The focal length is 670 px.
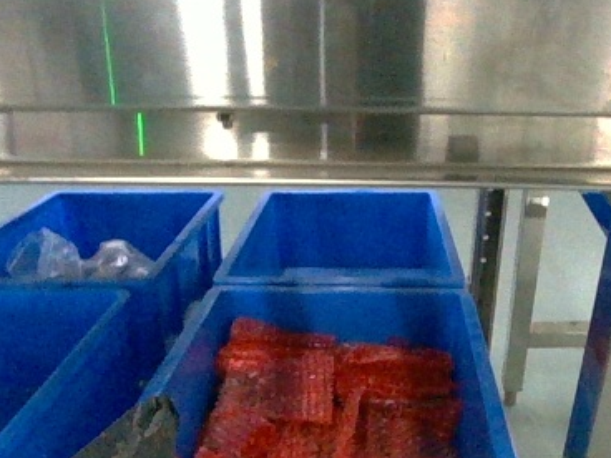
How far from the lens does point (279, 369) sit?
813 mm

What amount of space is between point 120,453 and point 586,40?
22.9 centimetres

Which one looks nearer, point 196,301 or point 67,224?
point 196,301

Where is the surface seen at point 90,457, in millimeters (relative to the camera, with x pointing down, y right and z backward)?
(29, -27, -84)

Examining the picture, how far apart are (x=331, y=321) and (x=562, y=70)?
67.4cm

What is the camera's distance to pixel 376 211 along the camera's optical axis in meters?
1.333

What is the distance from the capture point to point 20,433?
614 mm

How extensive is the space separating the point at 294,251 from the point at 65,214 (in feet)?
1.526

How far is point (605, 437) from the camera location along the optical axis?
506mm

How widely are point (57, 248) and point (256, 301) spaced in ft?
1.499

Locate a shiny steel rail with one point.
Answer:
[337, 27]

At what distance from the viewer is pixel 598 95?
25.1 cm

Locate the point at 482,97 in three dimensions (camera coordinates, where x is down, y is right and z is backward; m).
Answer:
(-0.051, 0.069, -0.258)

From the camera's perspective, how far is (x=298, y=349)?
33.39 inches

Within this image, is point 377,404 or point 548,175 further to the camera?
point 377,404

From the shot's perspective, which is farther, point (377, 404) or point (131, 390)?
point (131, 390)

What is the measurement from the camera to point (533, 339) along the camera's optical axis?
120.2 centimetres

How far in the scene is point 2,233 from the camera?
46.89 inches
